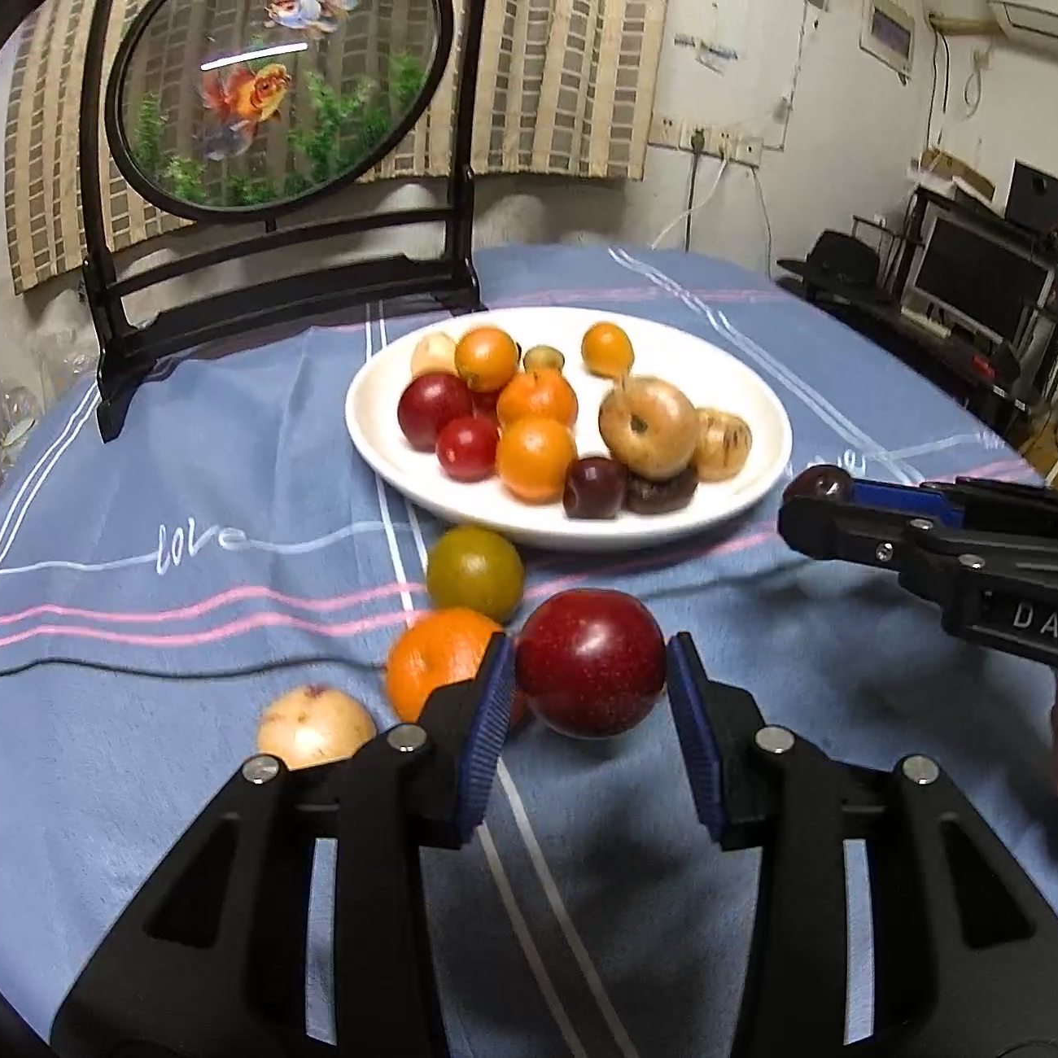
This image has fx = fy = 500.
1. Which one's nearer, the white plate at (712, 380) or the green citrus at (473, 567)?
green citrus
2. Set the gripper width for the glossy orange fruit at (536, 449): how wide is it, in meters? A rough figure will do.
0.03
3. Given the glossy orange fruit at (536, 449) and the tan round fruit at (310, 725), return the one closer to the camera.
tan round fruit
